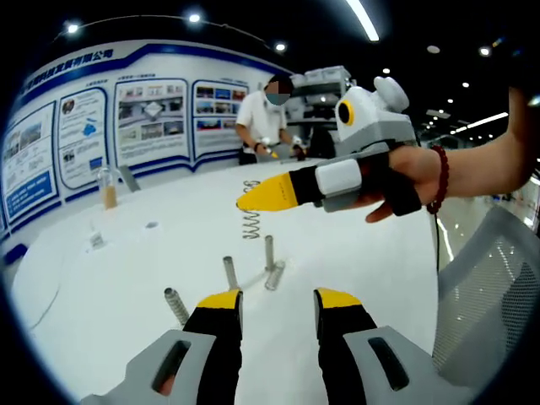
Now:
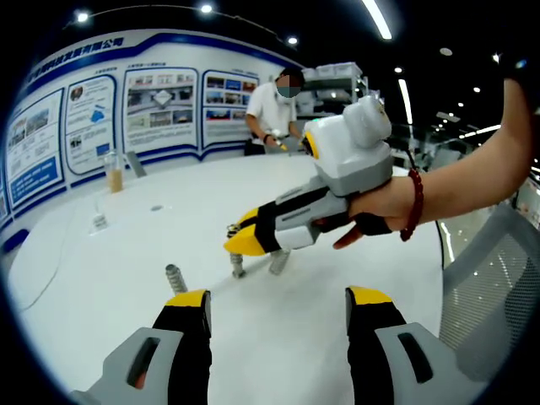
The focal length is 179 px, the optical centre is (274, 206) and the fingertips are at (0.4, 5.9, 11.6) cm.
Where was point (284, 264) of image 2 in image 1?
[279, 280]
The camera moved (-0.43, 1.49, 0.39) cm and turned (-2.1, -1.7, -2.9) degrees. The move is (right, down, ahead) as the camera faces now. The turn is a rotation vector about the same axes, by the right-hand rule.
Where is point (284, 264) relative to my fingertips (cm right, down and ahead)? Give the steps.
Match in image 1: (279, 280)
Lens distortion: small
Corrected for the turn = (279, 280) rotated by (2.1, 1.7, 2.9) degrees = (281, 273)
Shift in y = 273 - 264 = 9 px, too small to triangulate
Depth by eye ≈ 24.0 cm
Right of the camera ≈ 1.4 cm
Down from the camera ≈ 8.0 cm
Offset = (right, down, depth) - fingertips = (1.4, 8.0, 24.0) - (0.4, 5.9, 11.6) = (1.0, 2.1, 12.4) cm
Between the fingers? no
